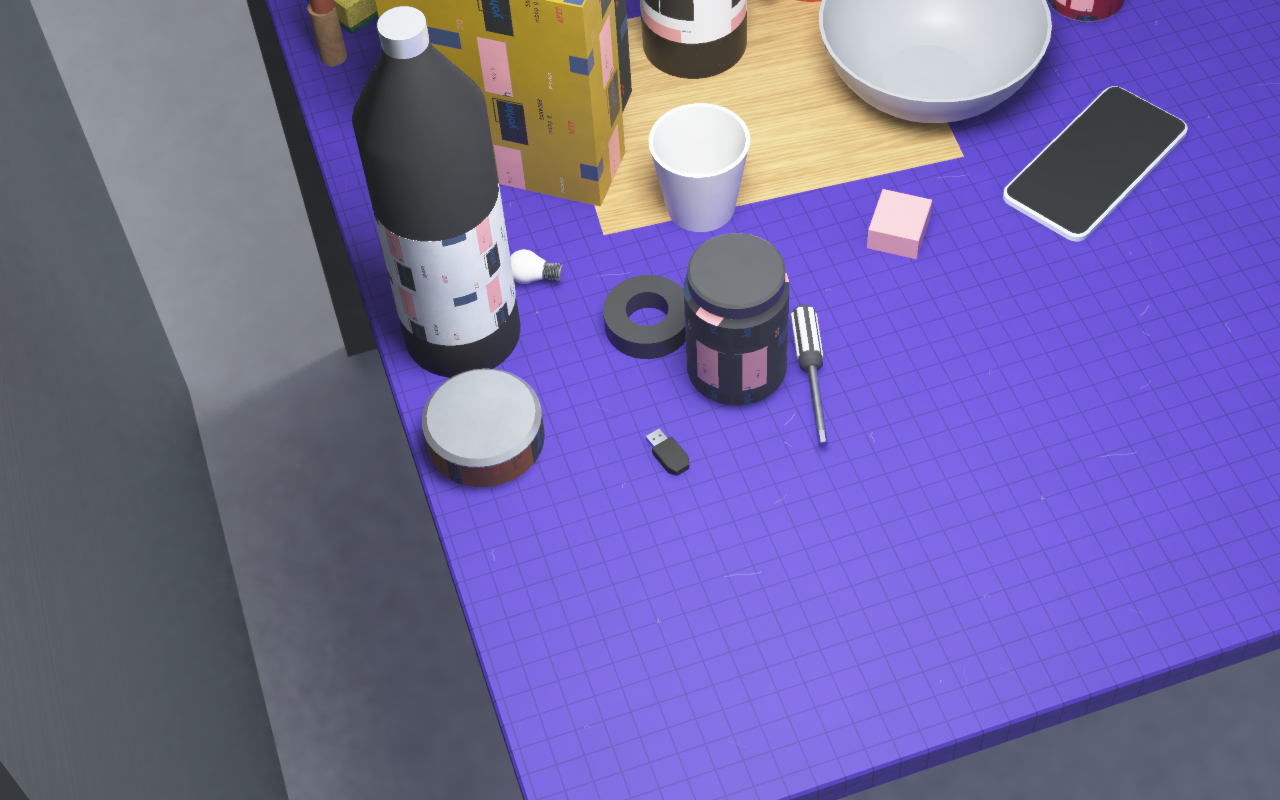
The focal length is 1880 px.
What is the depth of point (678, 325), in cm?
138.3
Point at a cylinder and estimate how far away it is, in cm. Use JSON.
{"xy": [328, 37], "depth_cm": 155.8}
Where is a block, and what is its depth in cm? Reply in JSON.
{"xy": [899, 224], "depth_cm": 142.5}
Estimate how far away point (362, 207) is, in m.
1.49
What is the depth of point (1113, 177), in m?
1.46
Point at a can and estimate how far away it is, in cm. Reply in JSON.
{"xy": [483, 428], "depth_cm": 131.7}
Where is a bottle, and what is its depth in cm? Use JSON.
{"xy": [436, 202], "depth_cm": 123.1}
